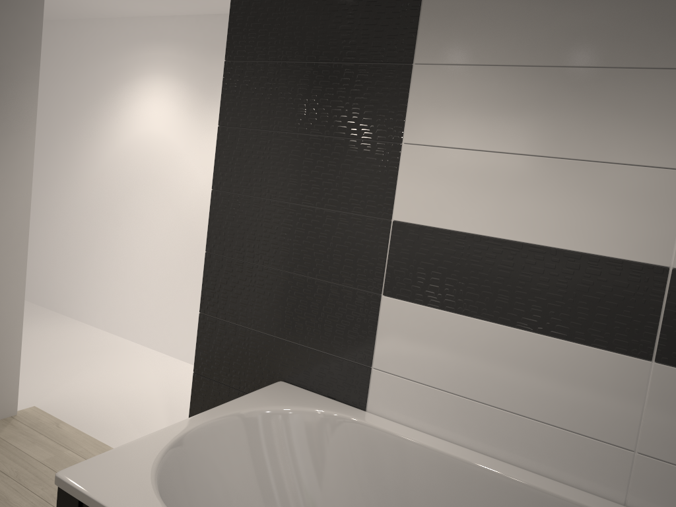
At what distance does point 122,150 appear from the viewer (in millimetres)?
4665

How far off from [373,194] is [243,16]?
980 millimetres

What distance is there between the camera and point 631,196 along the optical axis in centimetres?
173

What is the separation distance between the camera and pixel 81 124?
4.92 m

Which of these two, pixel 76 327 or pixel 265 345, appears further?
pixel 76 327

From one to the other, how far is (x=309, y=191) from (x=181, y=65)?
2479 mm

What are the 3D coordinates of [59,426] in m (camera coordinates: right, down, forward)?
(-1.51, 1.04, 3.17)

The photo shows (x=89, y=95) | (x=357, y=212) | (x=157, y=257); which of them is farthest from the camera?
(x=89, y=95)

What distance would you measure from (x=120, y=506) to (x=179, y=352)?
304 cm

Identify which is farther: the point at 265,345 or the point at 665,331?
the point at 265,345

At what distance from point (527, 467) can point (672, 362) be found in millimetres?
565

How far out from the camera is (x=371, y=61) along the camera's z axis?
2154 mm

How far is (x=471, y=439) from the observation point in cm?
200

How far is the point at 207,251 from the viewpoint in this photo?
8.56 ft

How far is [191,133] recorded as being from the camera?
14.0 feet

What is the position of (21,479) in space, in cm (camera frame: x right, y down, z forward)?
(-143, 111, 265)

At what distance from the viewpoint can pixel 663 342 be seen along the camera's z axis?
1.69 metres

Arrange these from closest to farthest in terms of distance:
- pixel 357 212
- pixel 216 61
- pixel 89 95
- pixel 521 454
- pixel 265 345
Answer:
pixel 521 454 → pixel 357 212 → pixel 265 345 → pixel 216 61 → pixel 89 95

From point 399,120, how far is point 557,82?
21.4 inches

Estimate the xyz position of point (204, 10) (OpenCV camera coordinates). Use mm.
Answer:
(-929, -1552, 4065)

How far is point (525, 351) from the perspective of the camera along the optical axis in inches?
74.7

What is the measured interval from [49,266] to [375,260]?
4.09 metres
